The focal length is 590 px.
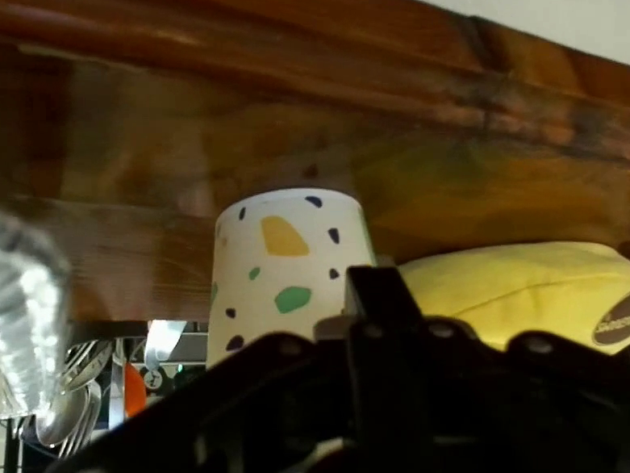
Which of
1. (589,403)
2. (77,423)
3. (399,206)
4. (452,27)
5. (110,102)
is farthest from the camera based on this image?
(77,423)

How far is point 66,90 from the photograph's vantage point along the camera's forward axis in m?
0.147

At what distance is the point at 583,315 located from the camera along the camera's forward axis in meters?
0.280

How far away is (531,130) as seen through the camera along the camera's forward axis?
204 millimetres

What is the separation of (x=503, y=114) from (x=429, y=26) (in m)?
0.039

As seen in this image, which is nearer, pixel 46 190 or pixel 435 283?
pixel 46 190

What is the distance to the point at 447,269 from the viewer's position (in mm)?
284

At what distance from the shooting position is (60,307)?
0.285 ft

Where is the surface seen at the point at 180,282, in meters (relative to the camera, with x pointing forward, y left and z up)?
(0.303, 0.070, -0.024)

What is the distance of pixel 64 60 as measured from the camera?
137 mm

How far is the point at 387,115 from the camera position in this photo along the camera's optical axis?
0.586 feet

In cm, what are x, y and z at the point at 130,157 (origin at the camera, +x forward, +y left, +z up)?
(18.2, 5.8, 2.5)

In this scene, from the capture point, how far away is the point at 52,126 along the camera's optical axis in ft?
0.529

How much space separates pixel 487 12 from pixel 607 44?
0.177ft

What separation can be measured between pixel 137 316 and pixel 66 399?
15.8 cm

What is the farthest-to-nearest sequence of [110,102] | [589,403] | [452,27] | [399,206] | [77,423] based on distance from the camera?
[77,423] → [399,206] → [452,27] → [110,102] → [589,403]

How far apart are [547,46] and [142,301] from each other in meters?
0.235

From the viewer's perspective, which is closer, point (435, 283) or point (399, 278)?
point (399, 278)

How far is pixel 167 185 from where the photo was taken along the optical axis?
203 millimetres

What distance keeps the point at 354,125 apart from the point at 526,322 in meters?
0.144

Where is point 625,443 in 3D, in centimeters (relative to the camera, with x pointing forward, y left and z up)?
(11.0, -5.5, -3.7)

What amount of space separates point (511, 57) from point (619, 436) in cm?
12.6

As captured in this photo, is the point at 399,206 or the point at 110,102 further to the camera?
the point at 399,206
